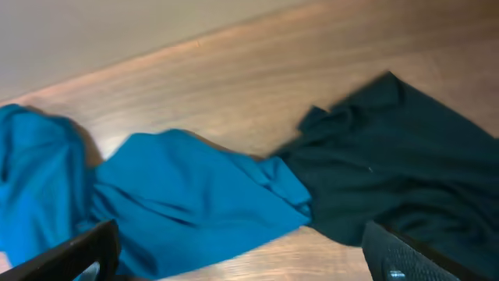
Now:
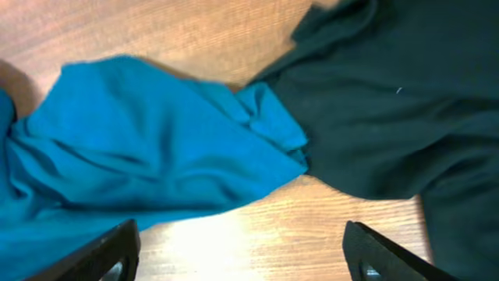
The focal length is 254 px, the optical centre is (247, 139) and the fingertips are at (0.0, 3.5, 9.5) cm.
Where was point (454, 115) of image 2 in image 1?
[405, 189]
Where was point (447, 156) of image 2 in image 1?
[402, 217]
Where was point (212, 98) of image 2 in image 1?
[241, 166]
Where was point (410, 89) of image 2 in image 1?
[376, 169]
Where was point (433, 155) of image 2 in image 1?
[394, 216]
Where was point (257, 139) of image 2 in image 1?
[274, 196]
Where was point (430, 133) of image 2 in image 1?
[391, 200]
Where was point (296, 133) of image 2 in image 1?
[303, 193]
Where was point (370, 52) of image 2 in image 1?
[350, 144]
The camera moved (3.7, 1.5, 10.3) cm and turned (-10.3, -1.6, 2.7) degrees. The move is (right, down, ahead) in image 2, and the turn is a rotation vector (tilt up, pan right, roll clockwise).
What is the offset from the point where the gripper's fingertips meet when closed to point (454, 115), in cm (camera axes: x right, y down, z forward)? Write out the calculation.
Match in image 1: (405, 189)
Lens distortion: small
Corrected for the turn = (405, 189) rotated by (10.3, 1.6, -2.7) degrees = (413, 136)
Shift in x = 413 − 454 = -41 px
Pixels from centre = 413 − 247 = 166 px
Depth = (focal length × move right − pixels from centre × move ahead) ÷ shift = (254 × 3.7 − 166 × 10.3) ÷ (-41) = (939.8 − 1709.8) ÷ (-41) = -770 ÷ (-41) = 18.8 cm
Right of the camera ≈ 15.6 cm
Down from the camera ≈ -1.8 cm
Offset = (right, down, depth) − fingertips = (15.6, -1.8, 18.8) − (0.0, 3.5, 9.5) = (15.6, -5.3, 9.3) cm
Between the fingers? no
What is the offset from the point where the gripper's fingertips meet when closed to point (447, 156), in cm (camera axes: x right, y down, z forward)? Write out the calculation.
Match in image 1: (402, 217)
Lens distortion: small
Corrected for the turn = (402, 217) rotated by (10.3, 1.6, -2.7) degrees = (409, 163)
Shift in x = 409 − 447 = -38 px
Pixels from centre = 409 − 247 = 162 px
Depth = (focal length × move right − pixels from centre × move ahead) ÷ shift = (254 × 3.7 − 162 × 10.3) ÷ (-38) = (939.8 − 1668.6) ÷ (-38) = -728.8 ÷ (-38) = 19.2 cm
Right of the camera ≈ 15.4 cm
Down from the camera ≈ 1.3 cm
Offset = (right, down, depth) − fingertips = (15.4, 1.3, 19.2) − (0.0, 3.5, 9.5) = (15.4, -2.2, 9.7) cm
Between the fingers? no
